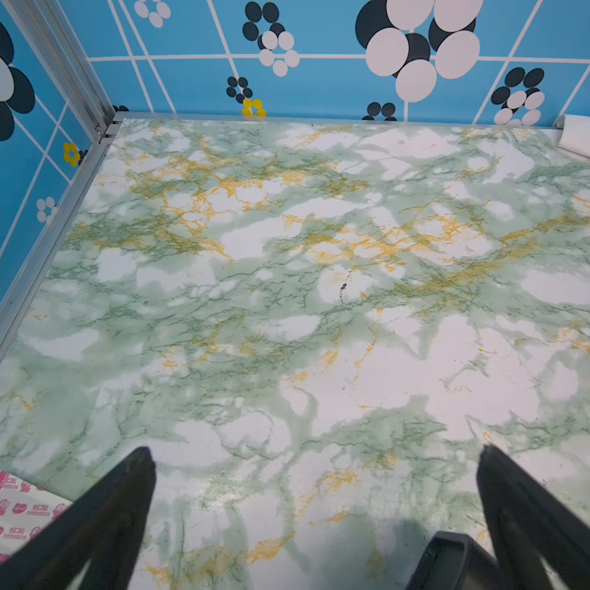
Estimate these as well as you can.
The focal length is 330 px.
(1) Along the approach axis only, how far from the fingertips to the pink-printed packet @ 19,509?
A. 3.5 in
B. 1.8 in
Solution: A. 3.5 in
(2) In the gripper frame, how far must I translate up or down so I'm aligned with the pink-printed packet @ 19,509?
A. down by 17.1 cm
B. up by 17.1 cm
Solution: A. down by 17.1 cm
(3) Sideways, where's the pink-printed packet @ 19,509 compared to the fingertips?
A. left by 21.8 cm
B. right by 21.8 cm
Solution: A. left by 21.8 cm
